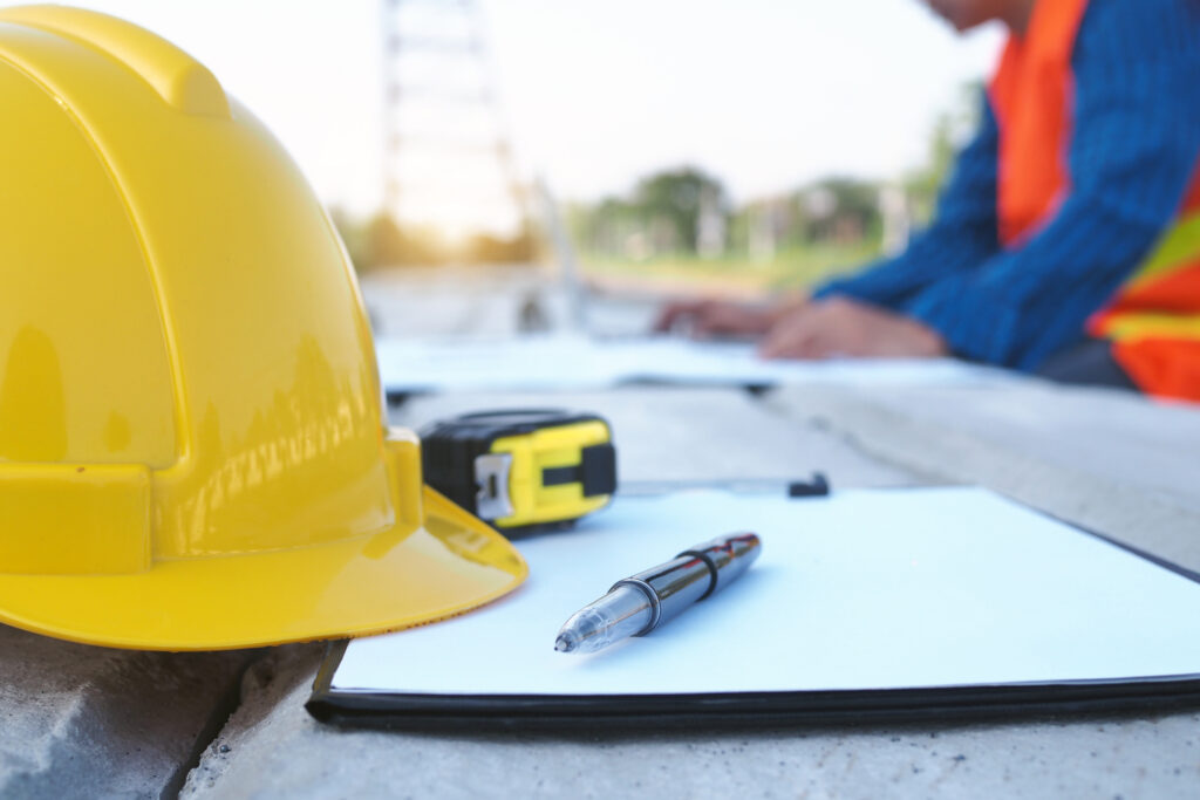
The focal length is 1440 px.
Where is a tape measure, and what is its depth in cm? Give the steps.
Position in the image: (523, 466)
Opposite edges: (422, 459), (614, 471)
Size in pixels = sqrt((614 - 422)^2 + (471 - 459)^2) = 192 px
True size ≈ 7.5 cm
Depth = focal length * true size / size in pixels = 1440 * 7.5 / 192 = 56.2 cm
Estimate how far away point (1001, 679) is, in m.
0.438
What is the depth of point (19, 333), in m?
0.467
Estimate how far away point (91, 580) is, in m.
0.466
